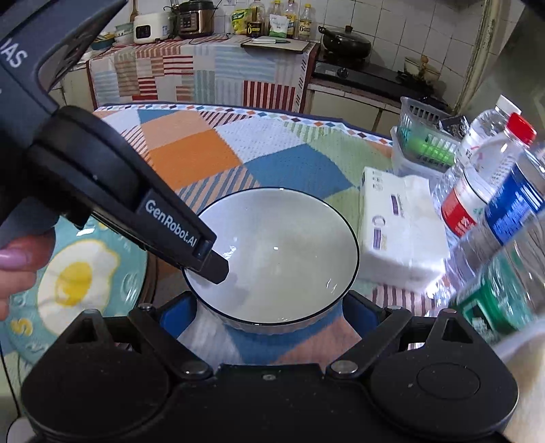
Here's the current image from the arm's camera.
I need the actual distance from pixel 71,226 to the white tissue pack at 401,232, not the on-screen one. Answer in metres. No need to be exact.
Around 0.36 m.
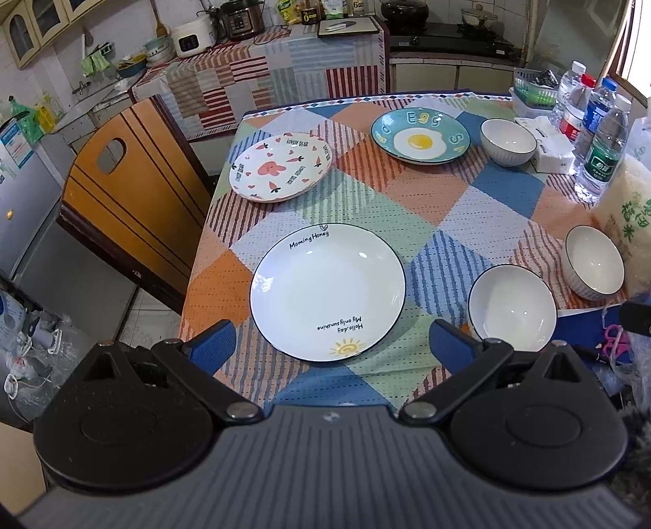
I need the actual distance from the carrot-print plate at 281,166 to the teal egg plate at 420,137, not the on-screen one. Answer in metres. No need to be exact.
Around 0.29 m.
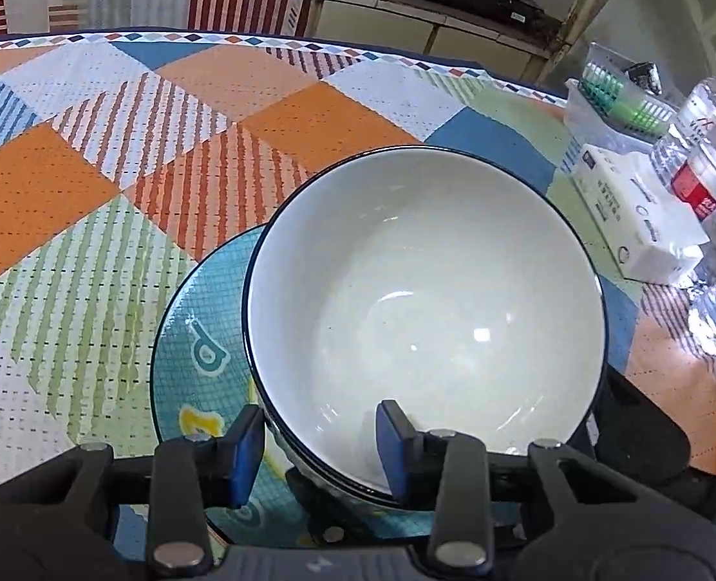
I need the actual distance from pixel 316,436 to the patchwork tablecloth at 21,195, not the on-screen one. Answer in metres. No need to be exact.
Around 0.28 m.
